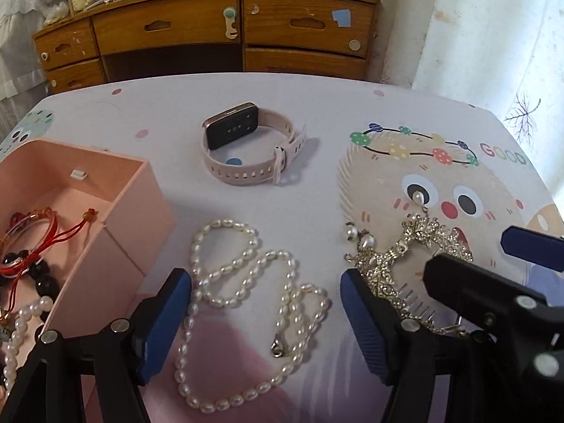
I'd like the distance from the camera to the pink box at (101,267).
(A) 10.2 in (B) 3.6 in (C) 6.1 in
B
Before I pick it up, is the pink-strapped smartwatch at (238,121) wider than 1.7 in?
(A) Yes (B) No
A
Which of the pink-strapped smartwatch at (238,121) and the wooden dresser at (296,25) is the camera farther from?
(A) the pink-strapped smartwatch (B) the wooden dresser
B
